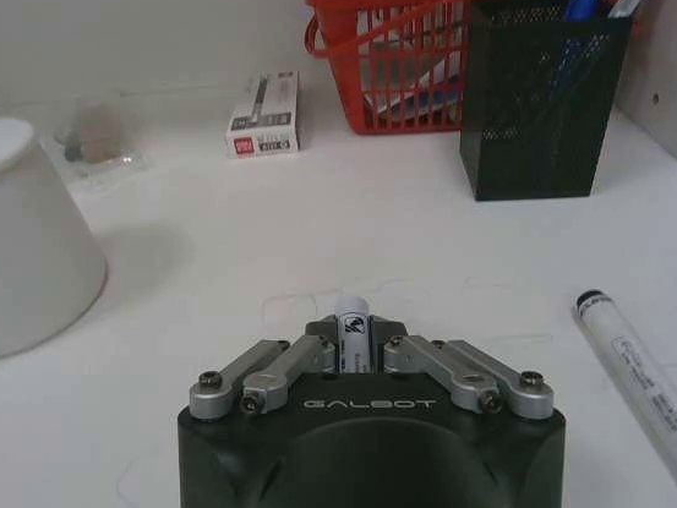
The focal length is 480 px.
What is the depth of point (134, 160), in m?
0.411
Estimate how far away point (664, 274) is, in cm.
24.2
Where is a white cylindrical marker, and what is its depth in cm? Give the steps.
Pixel: (353, 316)
Endpoints: (338, 335), (368, 334)
Apparent span = sqrt((368 - 338)^2 + (335 - 334)^2) = 30 px
Real span ≈ 1.3 cm
Depth = focal length * real span / apparent span = 480 * 1.3 / 30 = 20.8 cm
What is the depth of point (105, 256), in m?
0.304
